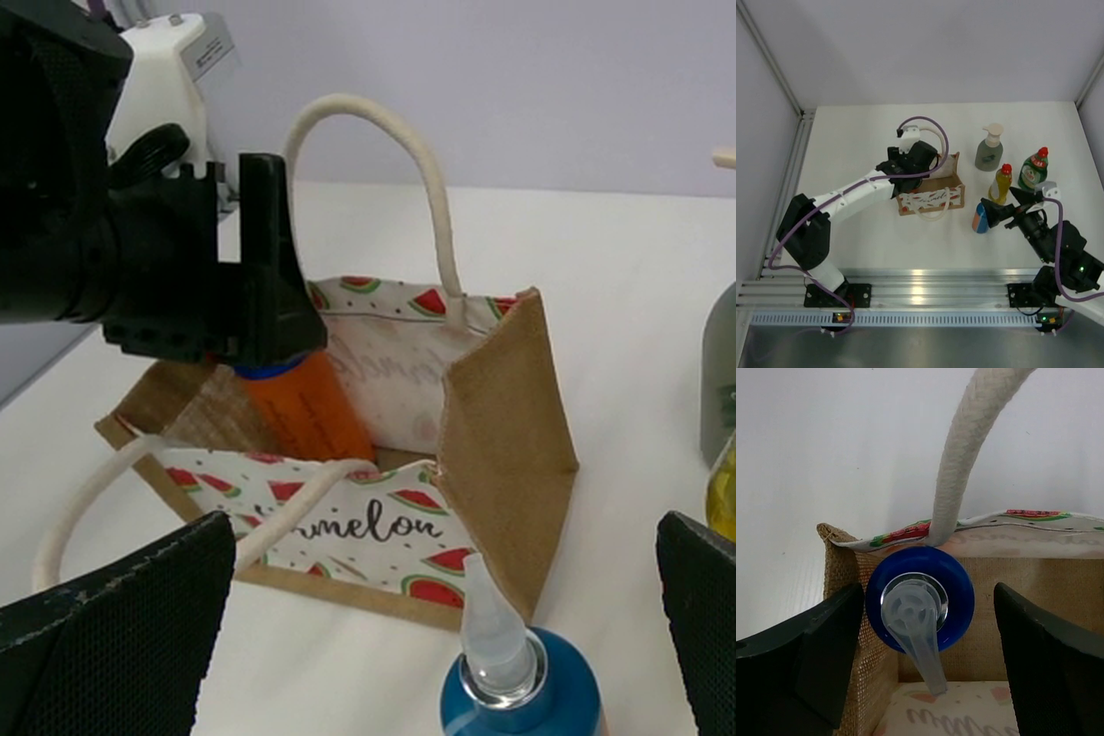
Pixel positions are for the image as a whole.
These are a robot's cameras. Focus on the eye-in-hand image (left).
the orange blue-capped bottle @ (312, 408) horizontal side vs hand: left
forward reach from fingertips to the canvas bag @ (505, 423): 16.8 cm
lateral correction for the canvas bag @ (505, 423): right
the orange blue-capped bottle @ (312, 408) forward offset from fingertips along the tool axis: 20.8 cm
